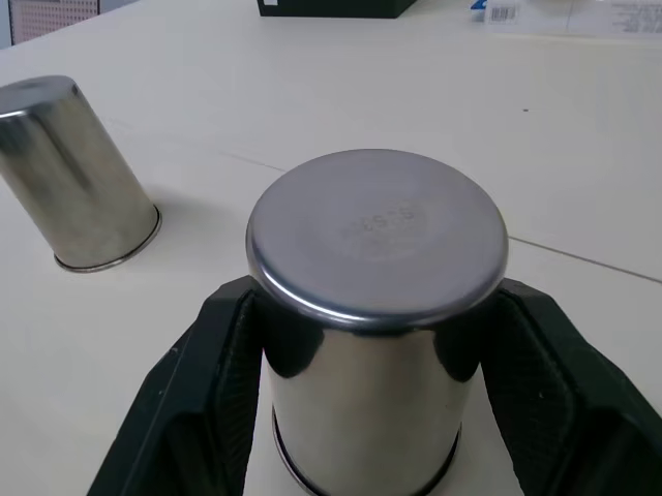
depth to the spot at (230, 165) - 26.7cm
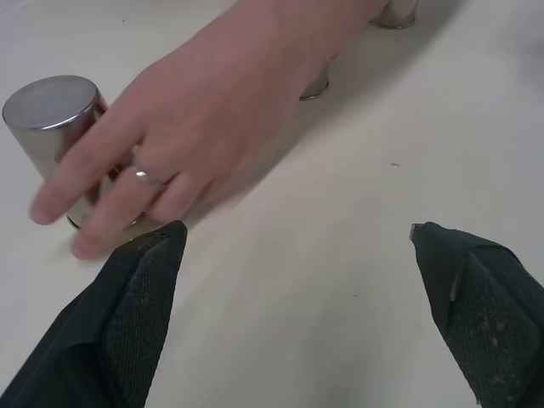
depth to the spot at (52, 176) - 17.2cm
